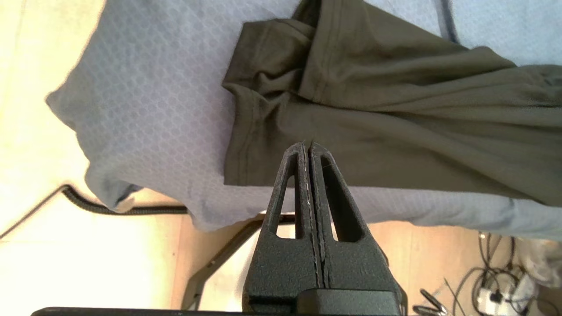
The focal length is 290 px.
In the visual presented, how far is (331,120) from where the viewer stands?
0.220 metres

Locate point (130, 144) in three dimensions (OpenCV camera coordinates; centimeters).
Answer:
(-11.8, -1.3, 22.4)

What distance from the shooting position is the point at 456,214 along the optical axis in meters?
0.366

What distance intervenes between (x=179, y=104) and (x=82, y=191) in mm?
605

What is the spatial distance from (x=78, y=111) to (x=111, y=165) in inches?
2.07

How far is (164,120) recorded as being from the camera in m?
0.219

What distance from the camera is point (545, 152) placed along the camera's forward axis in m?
0.325

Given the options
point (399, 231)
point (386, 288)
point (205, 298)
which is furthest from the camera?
point (399, 231)

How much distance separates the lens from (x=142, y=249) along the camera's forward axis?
700mm

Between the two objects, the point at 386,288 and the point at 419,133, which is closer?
the point at 386,288

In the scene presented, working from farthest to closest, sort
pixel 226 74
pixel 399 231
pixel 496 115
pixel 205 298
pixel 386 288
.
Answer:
1. pixel 399 231
2. pixel 205 298
3. pixel 496 115
4. pixel 226 74
5. pixel 386 288

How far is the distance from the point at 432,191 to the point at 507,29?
0.210 m

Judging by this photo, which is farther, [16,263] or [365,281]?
[16,263]

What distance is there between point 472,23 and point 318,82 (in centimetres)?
23.2

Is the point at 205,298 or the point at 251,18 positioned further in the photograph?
the point at 205,298

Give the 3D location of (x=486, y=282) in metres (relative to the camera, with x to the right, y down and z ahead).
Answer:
(0.846, 0.499, 1.160)

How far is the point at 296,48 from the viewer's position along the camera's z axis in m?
0.204

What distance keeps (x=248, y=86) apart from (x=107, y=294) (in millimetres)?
711

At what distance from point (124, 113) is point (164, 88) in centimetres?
3.7

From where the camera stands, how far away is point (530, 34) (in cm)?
34.3

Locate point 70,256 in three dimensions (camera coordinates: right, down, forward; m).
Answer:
(-0.480, 0.217, 0.645)

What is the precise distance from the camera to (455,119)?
27.9 centimetres

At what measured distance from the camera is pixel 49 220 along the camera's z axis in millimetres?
635
